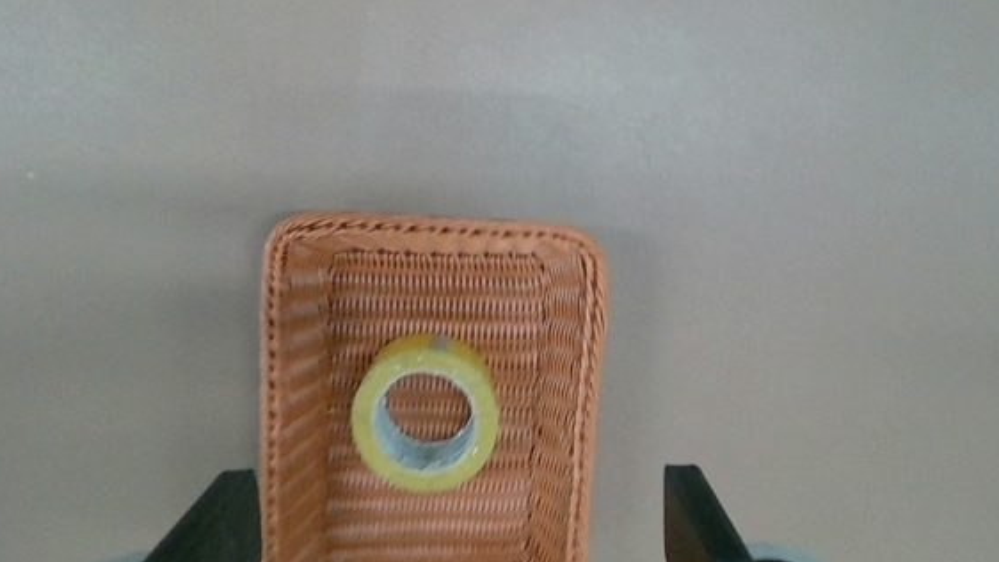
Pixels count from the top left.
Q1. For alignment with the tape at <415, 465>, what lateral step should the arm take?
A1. 2.2 in to the left

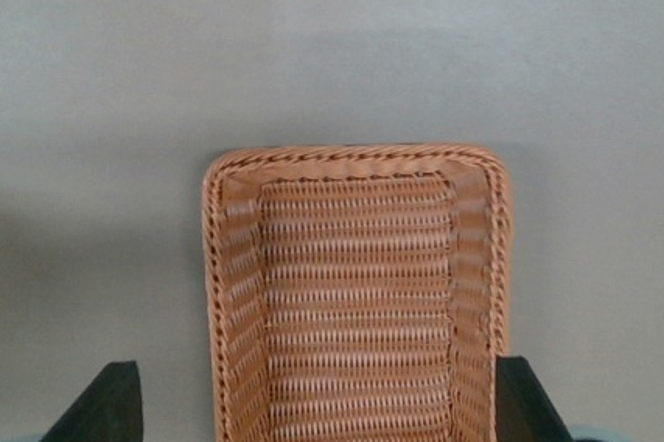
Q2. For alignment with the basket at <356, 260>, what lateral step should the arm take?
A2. 0.5 in to the right

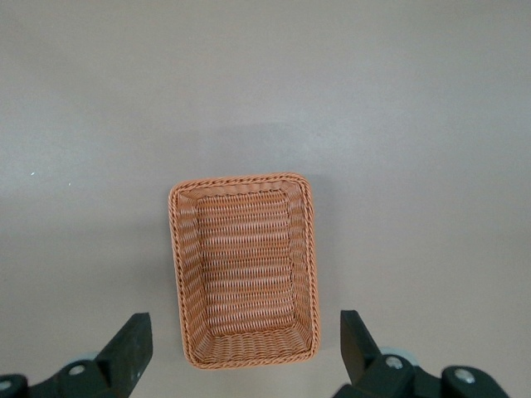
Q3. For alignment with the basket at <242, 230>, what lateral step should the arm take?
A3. 1.3 in to the left

